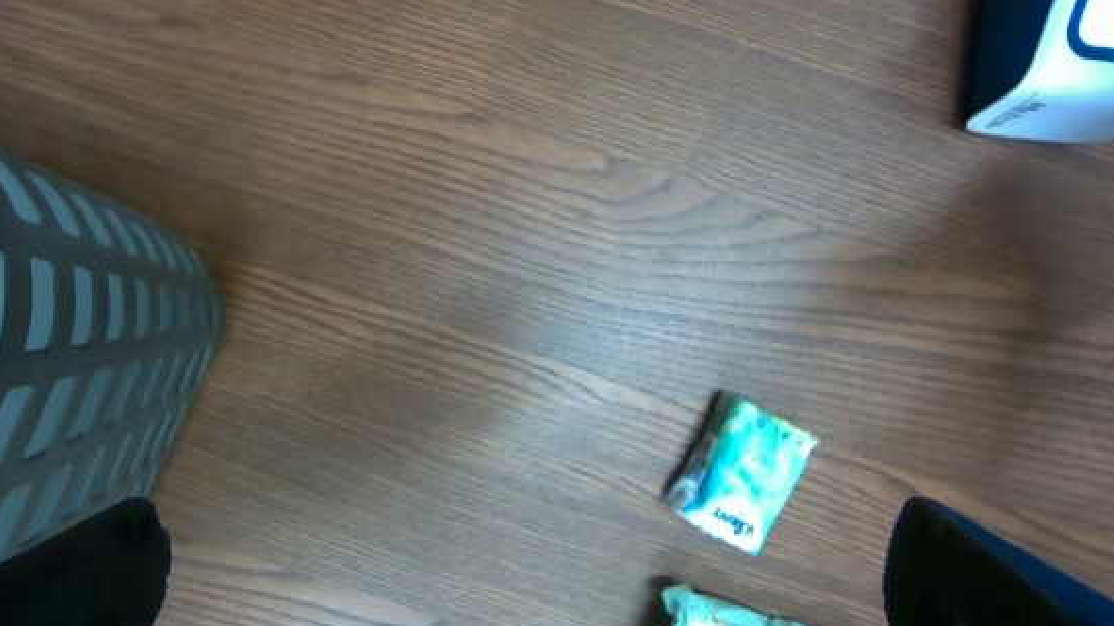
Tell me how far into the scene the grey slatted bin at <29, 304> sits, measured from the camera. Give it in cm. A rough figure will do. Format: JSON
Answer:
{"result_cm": 17}
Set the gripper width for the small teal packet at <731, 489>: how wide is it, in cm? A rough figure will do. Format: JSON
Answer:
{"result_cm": 5}
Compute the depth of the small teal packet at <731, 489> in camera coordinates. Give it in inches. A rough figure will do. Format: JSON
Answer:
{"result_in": 14}
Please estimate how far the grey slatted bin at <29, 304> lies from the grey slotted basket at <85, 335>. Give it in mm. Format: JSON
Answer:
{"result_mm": 36}
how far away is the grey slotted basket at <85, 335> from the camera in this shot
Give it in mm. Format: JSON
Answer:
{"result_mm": 208}
